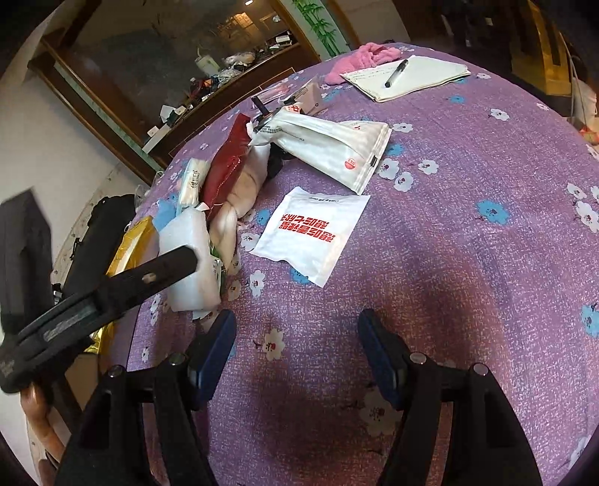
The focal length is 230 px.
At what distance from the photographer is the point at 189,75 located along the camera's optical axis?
38.63 inches

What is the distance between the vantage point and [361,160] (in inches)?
6.20

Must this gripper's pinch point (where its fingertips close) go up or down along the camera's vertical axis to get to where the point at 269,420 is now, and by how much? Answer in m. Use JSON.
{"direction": "down", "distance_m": 0.060}

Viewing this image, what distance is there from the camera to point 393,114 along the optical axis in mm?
202

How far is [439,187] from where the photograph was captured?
0.13m

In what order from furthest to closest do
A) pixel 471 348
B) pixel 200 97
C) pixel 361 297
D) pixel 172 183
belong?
pixel 200 97 → pixel 172 183 → pixel 361 297 → pixel 471 348

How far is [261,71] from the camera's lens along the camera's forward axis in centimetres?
87.9

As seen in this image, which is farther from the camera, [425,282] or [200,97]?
[200,97]

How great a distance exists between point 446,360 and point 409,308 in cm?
3.4

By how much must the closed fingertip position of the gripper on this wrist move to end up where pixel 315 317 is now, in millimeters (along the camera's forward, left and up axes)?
(3, -10, -1)

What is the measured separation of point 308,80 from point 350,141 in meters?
0.45

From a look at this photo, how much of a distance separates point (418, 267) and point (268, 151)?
19.1cm

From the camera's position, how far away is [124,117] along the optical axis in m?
1.02

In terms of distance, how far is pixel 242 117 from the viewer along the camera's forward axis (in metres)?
0.26

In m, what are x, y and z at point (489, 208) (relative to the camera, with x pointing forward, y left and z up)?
(0.104, -0.120, 0.028)

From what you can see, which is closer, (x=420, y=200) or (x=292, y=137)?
(x=420, y=200)

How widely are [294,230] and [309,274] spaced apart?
0.130 ft

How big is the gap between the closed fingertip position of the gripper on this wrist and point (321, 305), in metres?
0.02

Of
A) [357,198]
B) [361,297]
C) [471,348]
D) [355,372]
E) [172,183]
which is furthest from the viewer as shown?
[172,183]

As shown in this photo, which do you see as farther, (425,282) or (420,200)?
(420,200)

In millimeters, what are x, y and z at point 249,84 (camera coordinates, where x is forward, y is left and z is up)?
(929, 242, 866)

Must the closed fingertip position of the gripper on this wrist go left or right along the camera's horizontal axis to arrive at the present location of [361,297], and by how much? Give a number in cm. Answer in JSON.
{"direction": "right", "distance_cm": 3.5}

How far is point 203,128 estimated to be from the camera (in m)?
1.12

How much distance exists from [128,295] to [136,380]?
0.04 m

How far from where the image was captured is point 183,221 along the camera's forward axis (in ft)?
0.54

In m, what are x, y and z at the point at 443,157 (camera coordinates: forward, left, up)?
(0.141, -0.114, 0.074)

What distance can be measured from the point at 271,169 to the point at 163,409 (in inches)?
9.38
